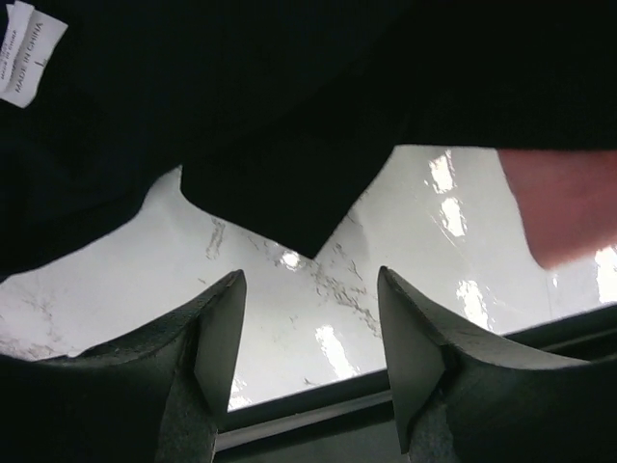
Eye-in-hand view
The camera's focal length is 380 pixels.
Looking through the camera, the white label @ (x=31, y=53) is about 12.8 cm away.
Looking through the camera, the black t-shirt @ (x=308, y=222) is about 15.4 cm away.
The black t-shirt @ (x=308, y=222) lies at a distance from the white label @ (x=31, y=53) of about 11.4 cm.
